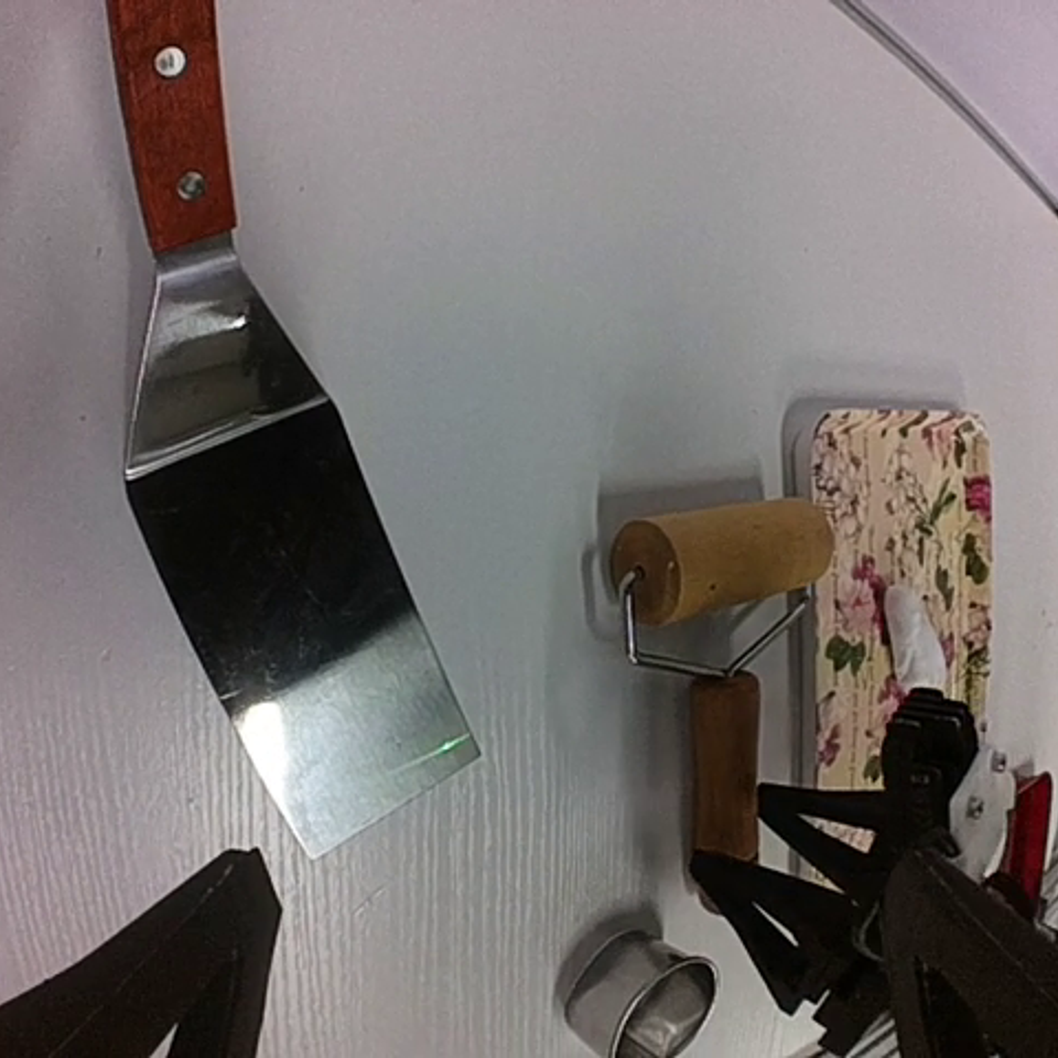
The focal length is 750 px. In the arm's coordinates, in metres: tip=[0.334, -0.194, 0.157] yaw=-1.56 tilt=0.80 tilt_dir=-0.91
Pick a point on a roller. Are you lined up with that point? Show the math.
Roller: pixel (697, 563)
Spot straight below the gripper: (272, 686)
Gap right in the picture ≈ 0.144 m
Gap up in the picture ≈ 0.035 m
Picture right, in the arm's axes = (cos(yaw), sin(yaw)) = (cos(-1.56), sin(-1.56)) = (0.011, -1.000)
Picture up, in the arm's axes = (-sin(yaw), cos(yaw)) = (1.000, 0.011)
Move = gap right × picture right + gap up × picture up = 0.144 × (0.011, -1.000) + 0.035 × (1.000, 0.011) = (0.037, -0.144) m
Target = tip + move = (0.334, -0.194) + (0.037, -0.144) = (0.371, -0.338) m
Length of the move = √(0.037² + (-0.144)²) = 0.149 m
Lined up (within 0.02 m)? 0.149 ≥ 0.02, so no
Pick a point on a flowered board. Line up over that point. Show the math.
Flowered board: pixel (902, 486)
Spot straight below the gripper: (272, 686)
Gap right in the picture ≈ 0.348 m
Gap up in the picture ≈ 0.070 m
Picture right, in the arm's axes = (cos(yaw), sin(yaw)) = (cos(-1.56), sin(-1.56)) = (0.011, -1.000)
Picture up, in the arm's axes = (-sin(yaw), cos(yaw)) = (1.000, 0.011)
Move = gap right × picture right + gap up × picture up = 0.348 × (0.011, -1.000) + 0.070 × (1.000, 0.011) = (0.074, -0.347) m
Target = tip + move = (0.334, -0.194) + (0.074, -0.347) = (0.408, -0.541) m
Length of the move = √(0.074² + (-0.347)²) = 0.355 m
Lined up before the move (within 0.02 m)? 0.355 ≥ 0.02, so no
